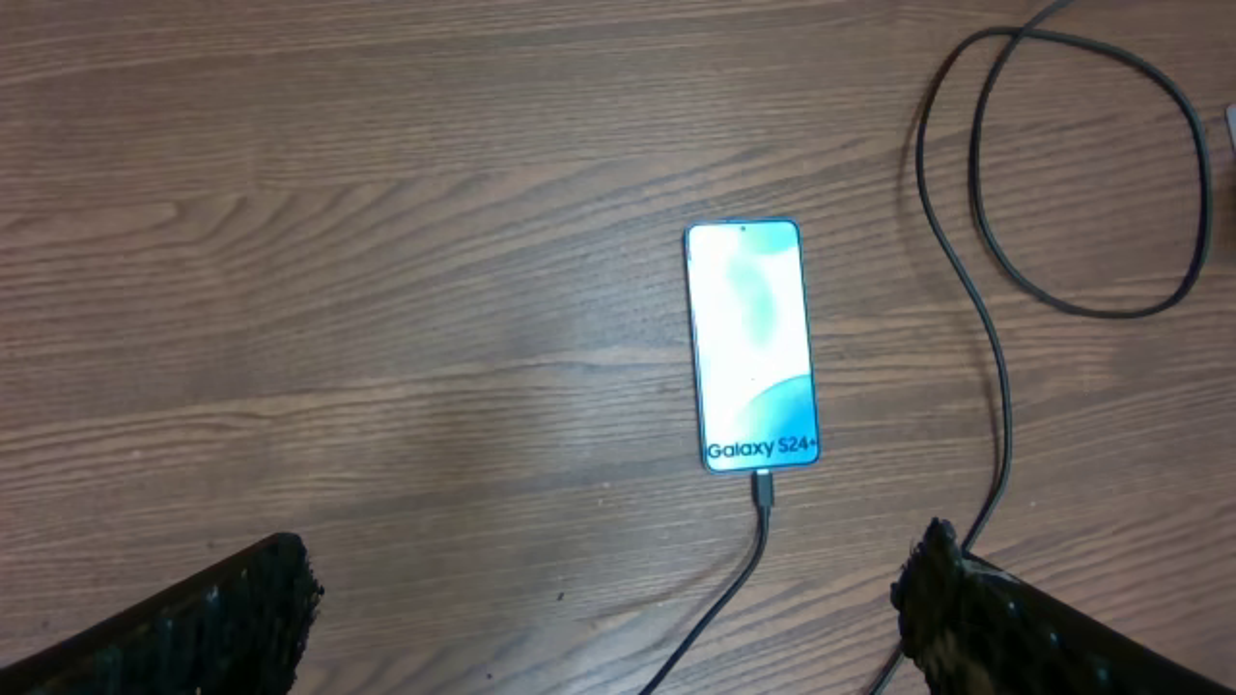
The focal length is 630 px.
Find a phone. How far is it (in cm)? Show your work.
Pixel: (744, 253)
Edge pixels: (741, 221), (762, 468)
Size in pixels = √((762 − 741)² + (468 − 221)²) = 248 px
Real size ≈ 15.7 cm
Distance = focal length × real size / size in pixels = 630 × 15.7 / 248 = 39.9 cm
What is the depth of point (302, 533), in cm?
36.6
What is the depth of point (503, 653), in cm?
37.4
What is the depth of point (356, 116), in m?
0.389
